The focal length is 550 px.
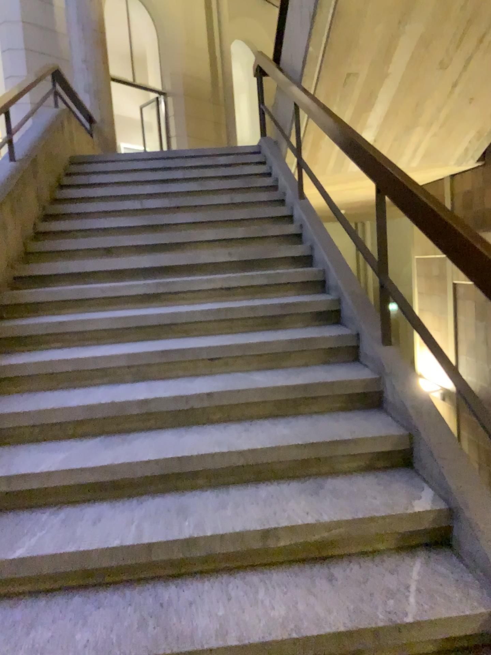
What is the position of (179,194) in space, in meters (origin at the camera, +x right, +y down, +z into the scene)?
(-0.56, -1.07, 4.67)

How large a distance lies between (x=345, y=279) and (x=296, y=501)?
1481 mm

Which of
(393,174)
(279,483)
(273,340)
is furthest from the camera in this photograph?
(273,340)

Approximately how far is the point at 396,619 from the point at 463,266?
1053mm

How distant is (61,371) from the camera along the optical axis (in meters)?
2.67

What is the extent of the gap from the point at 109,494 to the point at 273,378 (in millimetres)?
859

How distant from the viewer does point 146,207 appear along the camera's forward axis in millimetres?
4398

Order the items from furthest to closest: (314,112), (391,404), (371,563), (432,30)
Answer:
(432,30), (314,112), (391,404), (371,563)

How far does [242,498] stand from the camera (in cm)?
197

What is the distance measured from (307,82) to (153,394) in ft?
11.0

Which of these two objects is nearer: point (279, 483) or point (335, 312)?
point (279, 483)

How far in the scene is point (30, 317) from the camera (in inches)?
119

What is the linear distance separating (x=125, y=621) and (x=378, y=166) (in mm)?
1958

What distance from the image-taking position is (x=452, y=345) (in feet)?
6.27

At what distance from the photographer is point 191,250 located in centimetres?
371

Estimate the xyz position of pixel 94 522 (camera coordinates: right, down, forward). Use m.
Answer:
(-0.51, 0.69, 1.88)

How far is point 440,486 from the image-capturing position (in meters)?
1.92

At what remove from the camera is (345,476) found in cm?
211

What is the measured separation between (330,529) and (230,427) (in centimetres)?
66

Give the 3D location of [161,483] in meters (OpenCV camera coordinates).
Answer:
(-0.32, 0.63, 2.12)

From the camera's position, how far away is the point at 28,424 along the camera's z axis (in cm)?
232

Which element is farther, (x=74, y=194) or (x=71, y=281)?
(x=74, y=194)

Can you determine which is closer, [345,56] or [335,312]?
[335,312]
